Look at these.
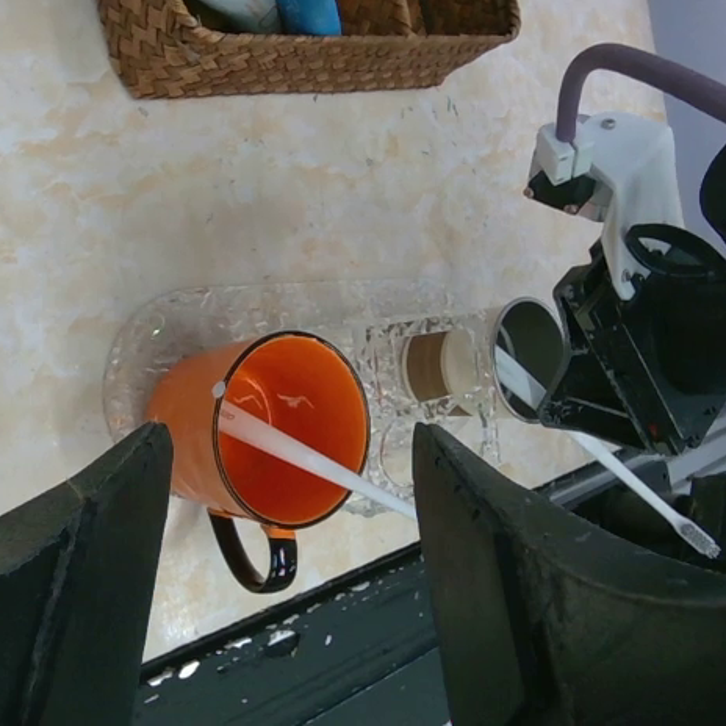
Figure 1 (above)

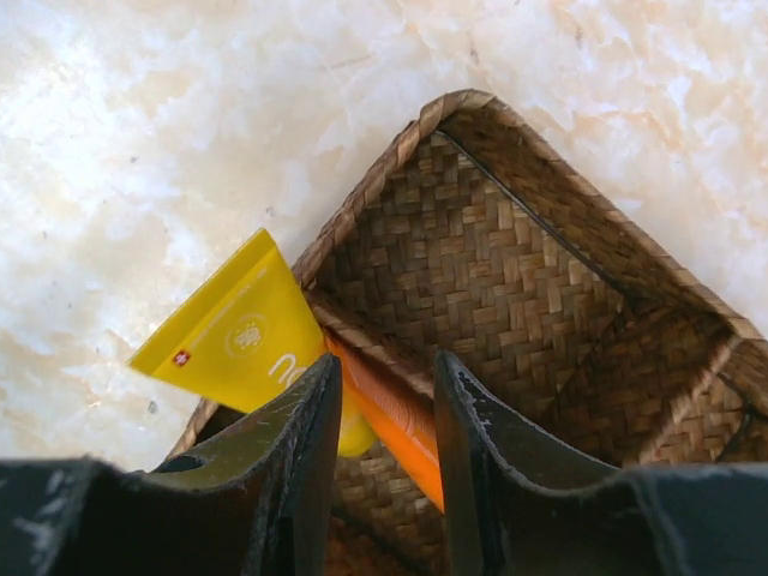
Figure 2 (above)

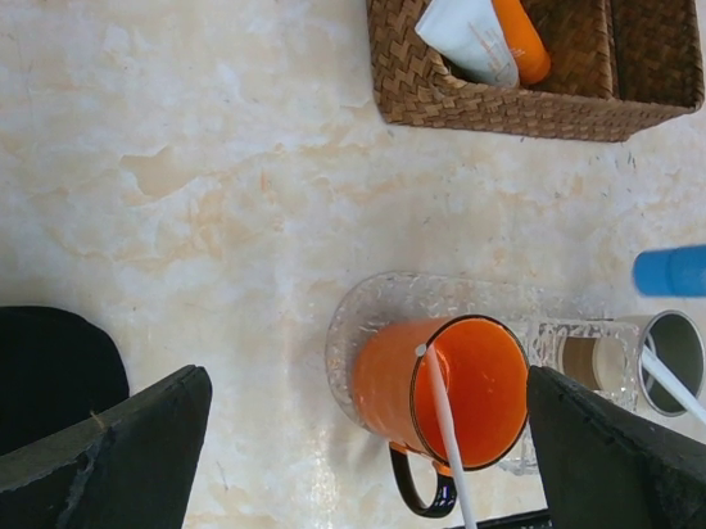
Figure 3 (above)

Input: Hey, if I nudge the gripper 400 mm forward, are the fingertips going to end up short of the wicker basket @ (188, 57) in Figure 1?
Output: no
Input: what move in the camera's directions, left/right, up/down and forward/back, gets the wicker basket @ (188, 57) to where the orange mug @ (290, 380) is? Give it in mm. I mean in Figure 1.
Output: right by 48 mm, down by 155 mm and forward by 29 mm
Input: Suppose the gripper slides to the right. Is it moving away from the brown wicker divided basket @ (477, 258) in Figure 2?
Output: no
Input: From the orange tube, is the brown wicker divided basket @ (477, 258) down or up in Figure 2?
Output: up
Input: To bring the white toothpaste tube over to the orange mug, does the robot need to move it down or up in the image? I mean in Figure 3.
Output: down
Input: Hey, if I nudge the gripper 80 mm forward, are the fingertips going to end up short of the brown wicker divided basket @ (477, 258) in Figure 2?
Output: yes
